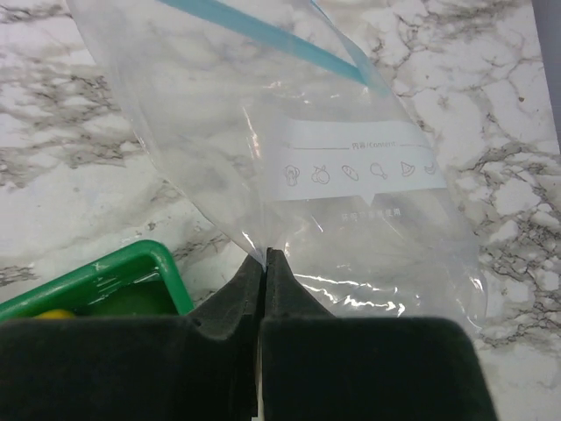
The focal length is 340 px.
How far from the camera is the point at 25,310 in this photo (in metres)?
0.238

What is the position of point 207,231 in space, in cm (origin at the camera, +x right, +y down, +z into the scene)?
(-7.1, 1.8, 32.2)

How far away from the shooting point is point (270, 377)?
1.18 inches

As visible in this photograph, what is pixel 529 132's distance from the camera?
39.9 cm

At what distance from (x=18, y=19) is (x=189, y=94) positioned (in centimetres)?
17.5

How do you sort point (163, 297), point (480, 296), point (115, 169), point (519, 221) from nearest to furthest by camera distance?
point (163, 297) → point (115, 169) → point (480, 296) → point (519, 221)

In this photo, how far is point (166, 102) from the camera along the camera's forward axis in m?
0.331

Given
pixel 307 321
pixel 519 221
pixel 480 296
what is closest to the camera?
pixel 307 321

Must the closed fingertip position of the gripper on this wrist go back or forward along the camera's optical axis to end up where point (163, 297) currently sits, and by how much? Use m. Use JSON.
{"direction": "forward", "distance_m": 0.137}

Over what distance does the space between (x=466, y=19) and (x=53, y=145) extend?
47.6cm

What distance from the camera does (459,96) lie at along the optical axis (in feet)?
1.283

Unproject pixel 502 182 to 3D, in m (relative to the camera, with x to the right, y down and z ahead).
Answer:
(0.247, -0.034, 0.382)

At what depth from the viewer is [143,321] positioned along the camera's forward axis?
0.111ft

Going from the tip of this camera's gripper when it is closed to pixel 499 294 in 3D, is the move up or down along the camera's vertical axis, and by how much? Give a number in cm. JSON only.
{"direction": "down", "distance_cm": 6.7}

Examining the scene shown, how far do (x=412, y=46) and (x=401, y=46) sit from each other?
1.4 cm

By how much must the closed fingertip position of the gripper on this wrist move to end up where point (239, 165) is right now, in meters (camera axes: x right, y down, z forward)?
(-0.035, -0.064, 0.174)

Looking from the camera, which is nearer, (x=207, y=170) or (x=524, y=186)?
(x=207, y=170)

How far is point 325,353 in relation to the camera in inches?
1.22

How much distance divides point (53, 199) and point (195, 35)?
0.209 meters

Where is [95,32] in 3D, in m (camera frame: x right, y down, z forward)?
(-0.185, -0.177, 0.334)

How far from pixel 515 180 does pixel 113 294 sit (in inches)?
16.96

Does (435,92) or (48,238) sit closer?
(48,238)

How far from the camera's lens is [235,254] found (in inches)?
12.71

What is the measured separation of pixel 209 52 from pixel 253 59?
45mm

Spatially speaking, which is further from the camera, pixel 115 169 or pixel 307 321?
pixel 115 169

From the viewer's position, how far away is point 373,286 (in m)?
0.312

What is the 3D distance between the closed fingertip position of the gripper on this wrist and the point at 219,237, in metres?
0.182
